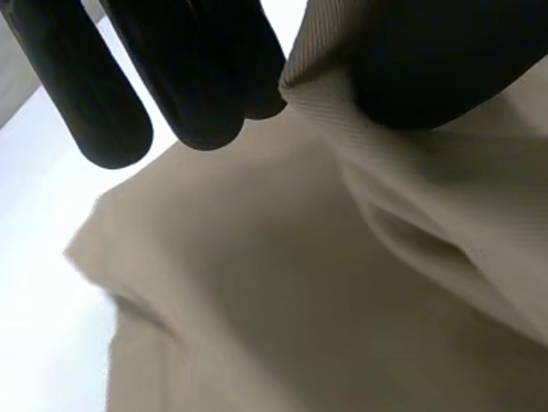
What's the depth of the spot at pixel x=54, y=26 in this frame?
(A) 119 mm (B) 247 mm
A
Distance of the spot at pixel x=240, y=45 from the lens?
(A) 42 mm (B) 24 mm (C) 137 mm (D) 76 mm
C
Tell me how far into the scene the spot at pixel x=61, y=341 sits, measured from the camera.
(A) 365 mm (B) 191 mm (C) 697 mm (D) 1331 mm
A
